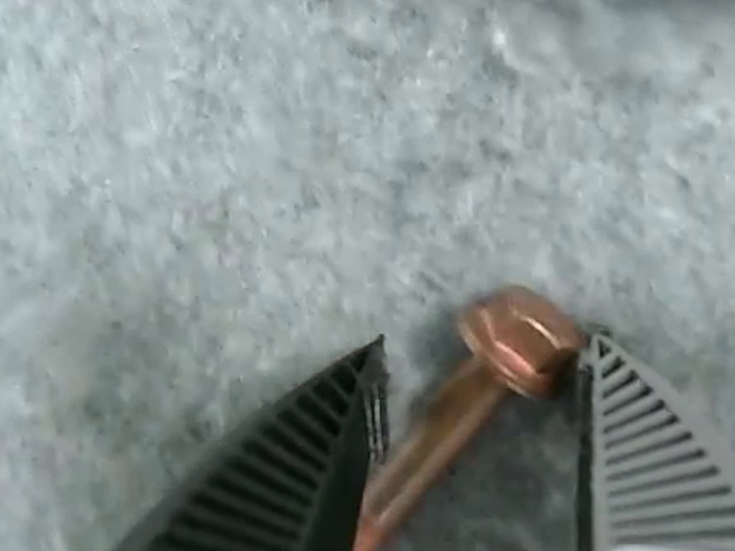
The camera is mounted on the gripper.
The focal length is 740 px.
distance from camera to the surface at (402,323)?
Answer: Maybe 118 millimeters.
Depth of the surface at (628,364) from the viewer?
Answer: Around 103 millimeters.
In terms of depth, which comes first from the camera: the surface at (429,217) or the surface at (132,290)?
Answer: The surface at (429,217) is nearer.
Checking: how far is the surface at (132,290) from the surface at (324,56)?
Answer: My estimate is 54 millimeters.
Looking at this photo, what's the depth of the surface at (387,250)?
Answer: Looks like 118 millimeters.
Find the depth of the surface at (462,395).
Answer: 109 millimeters from the camera.
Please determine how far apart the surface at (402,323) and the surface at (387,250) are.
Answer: The distance is about 12 millimeters.
